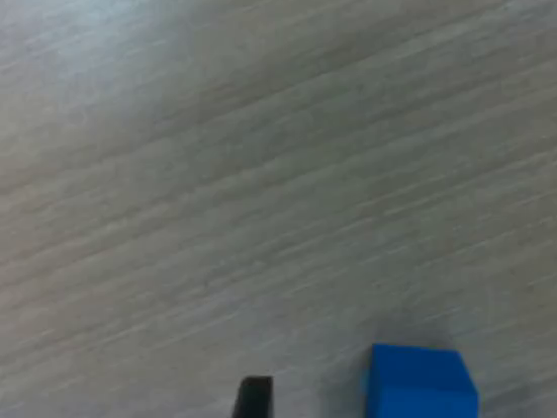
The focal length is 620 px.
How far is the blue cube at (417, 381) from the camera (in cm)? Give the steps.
True size ≈ 2.8 cm
Endpoints: (369, 381), (471, 381)
Apparent size = 471 - 369 = 102 px
Depth = focal length * true size / apparent size = 620 * 2.8 / 102 = 17.0 cm
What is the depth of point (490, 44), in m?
0.168
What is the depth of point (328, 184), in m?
0.174
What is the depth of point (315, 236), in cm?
17.6
